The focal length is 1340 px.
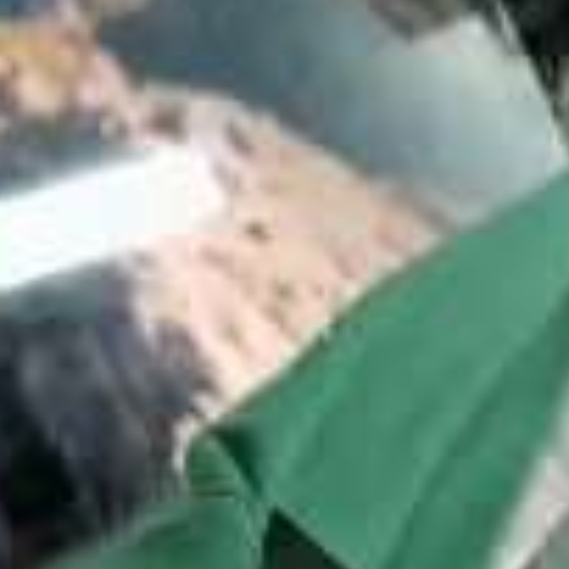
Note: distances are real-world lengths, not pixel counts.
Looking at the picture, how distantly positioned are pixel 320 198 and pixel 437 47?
0.265 m

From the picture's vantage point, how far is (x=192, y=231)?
0.671 m

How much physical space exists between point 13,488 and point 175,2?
32.0 centimetres

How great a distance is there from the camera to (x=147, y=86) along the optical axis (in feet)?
2.236

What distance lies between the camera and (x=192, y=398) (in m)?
0.626

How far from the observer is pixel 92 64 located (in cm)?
65.0

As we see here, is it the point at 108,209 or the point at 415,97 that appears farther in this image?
the point at 415,97

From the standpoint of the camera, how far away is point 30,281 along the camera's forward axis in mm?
562

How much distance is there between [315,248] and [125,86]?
0.158m

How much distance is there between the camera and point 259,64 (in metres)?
0.782

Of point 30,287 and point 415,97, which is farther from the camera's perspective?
point 415,97

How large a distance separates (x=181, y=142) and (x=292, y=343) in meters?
0.121

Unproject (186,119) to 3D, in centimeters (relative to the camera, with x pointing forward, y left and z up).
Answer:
(70.1, 5.1, 8.6)

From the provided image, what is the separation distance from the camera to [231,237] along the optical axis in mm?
699

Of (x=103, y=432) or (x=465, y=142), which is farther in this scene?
(x=465, y=142)

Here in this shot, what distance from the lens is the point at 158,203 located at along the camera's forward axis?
0.656 metres

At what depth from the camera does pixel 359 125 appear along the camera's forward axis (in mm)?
857

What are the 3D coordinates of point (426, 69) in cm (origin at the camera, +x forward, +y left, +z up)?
(97.5, -10.2, 15.4)

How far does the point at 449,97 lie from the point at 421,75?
0.038m

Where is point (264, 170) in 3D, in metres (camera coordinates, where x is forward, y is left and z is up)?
(0.747, 0.011, 0.063)

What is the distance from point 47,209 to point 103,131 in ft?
0.224
